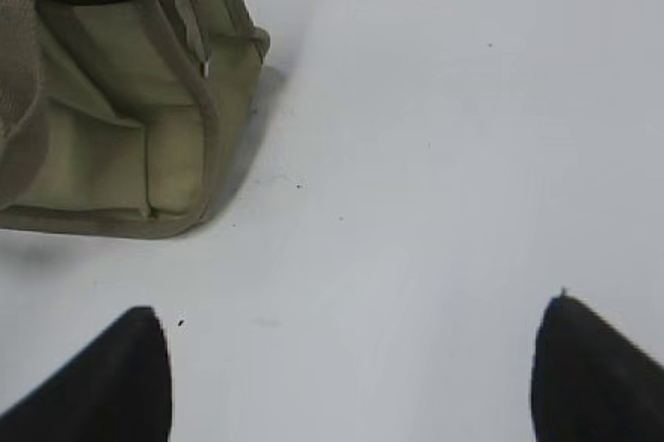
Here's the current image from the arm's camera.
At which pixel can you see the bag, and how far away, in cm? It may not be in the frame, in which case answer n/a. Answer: (55, 71), 34.5 centimetres
